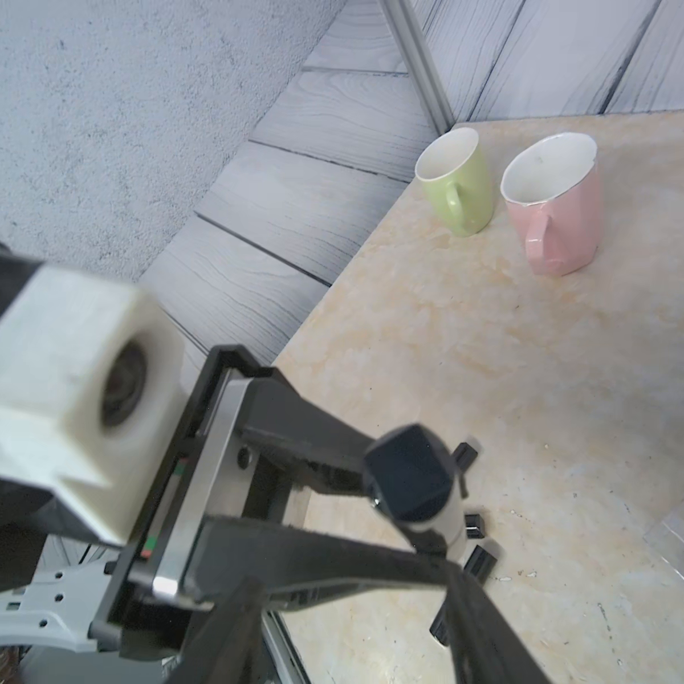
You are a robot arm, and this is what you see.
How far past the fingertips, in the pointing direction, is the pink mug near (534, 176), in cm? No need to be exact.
35 cm more.
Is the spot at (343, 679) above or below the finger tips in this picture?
In the picture, the spot at (343, 679) is below the finger tips.
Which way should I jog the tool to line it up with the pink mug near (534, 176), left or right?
Right, as far as I can tell.
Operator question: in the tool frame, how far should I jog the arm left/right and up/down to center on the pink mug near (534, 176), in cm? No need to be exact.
It's 18 cm to the right and 7 cm up.
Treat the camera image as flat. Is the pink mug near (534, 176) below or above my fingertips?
In the camera image, the pink mug near (534, 176) is above the fingertips.
